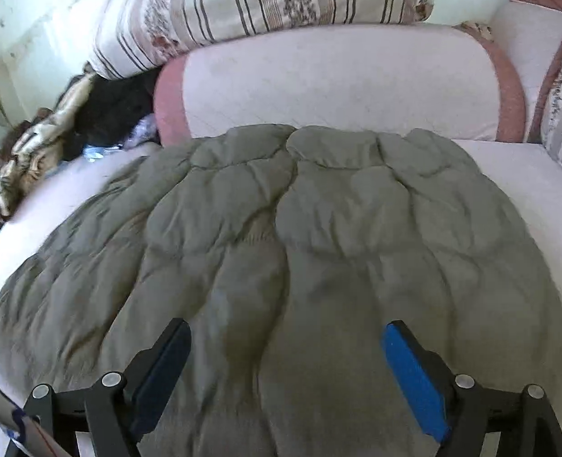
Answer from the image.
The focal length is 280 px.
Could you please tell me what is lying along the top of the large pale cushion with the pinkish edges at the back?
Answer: A striped, patterned cushion
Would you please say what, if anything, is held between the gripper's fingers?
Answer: Nothing
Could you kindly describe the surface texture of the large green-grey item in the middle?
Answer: Puffy and quilted, with wavy stitched lines
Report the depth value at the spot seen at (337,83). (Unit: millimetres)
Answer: 437 mm
